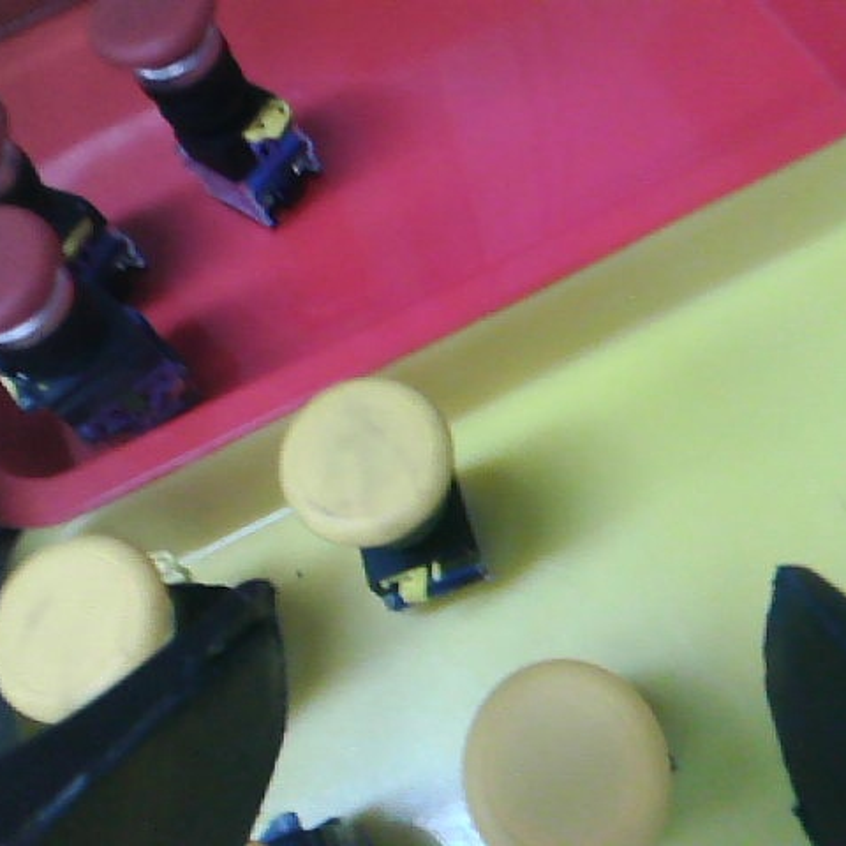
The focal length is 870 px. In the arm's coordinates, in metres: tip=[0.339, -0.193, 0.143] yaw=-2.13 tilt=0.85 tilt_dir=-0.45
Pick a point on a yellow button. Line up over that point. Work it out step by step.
Yellow button: at (568, 767)
Where the gripper would land: (578, 703)
Gap right in the image ≈ -0.003 m
Gap up in the image ≈ -0.011 m
Image right, in the arm's axes = (cos(yaw), sin(yaw)) = (cos(-2.13), sin(-2.13)) = (-0.531, -0.848)
Image up, in the arm's axes = (-sin(yaw), cos(yaw)) = (0.848, -0.531)
Move = gap right · image right + gap up · image up = -0.003 · (-0.531, -0.848) + (-0.011) · (0.848, -0.531) = (-0.008, 0.008) m
Target = tip + move = (0.339, -0.193) + (-0.008, 0.008) = (0.331, -0.185) m
Distance to move = √((-0.008)² + 0.008²) = 0.011 m
Lined up already (within 0.02 m)? 0.011 < 0.02, so yes
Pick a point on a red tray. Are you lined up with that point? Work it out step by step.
Red tray: at (506, 140)
Where the gripper would land: (578, 703)
Gap right in the image ≈ -0.022 m
Gap up in the image ≈ 0.206 m
Image right, in the arm's axes = (cos(yaw), sin(yaw)) = (cos(-2.13), sin(-2.13)) = (-0.531, -0.848)
Image up, in the arm's axes = (-sin(yaw), cos(yaw)) = (0.848, -0.531)
Move = gap right · image right + gap up · image up = -0.022 · (-0.531, -0.848) + 0.206 · (0.848, -0.531) = (0.186, -0.091) m
Target = tip + move = (0.339, -0.193) + (0.186, -0.091) = (0.525, -0.284) m
Distance to move = √(0.186² + (-0.091)²) = 0.207 m
Lined up (within 0.02 m)? 0.207 ≥ 0.02, so no
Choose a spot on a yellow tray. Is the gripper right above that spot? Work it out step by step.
Yellow tray: at (827, 374)
Where the gripper would land: (578, 703)
Gap right in the image ≈ 0.075 m
Gap up in the image ≈ 0.103 m
Image right, in the arm's axes = (cos(yaw), sin(yaw)) = (cos(-2.13), sin(-2.13)) = (-0.531, -0.848)
Image up, in the arm's axes = (-sin(yaw), cos(yaw)) = (0.848, -0.531)
Move = gap right · image right + gap up · image up = 0.075 · (-0.531, -0.848) + 0.103 · (0.848, -0.531) = (0.048, -0.118) m
Target = tip + move = (0.339, -0.193) + (0.048, -0.118) = (0.387, -0.311) m
Distance to move = √(0.048² + (-0.118)²) = 0.127 m
Lined up (within 0.02 m)? 0.127 ≥ 0.02, so no
